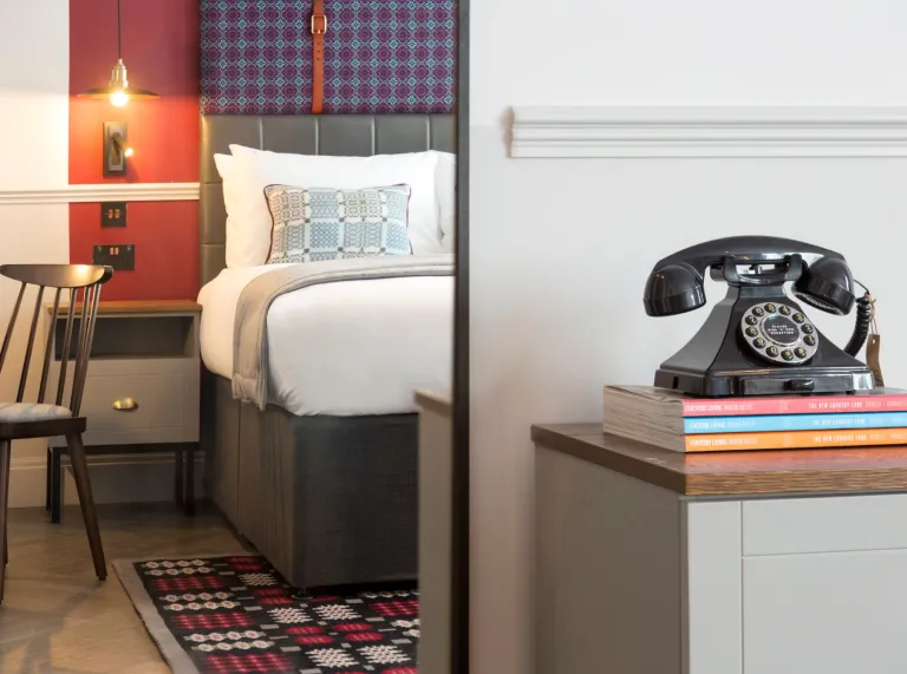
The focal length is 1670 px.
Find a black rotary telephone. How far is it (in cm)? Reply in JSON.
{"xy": [761, 319], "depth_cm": 179.3}
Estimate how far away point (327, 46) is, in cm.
186.8
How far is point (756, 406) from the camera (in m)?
1.735
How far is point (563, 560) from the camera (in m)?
1.859
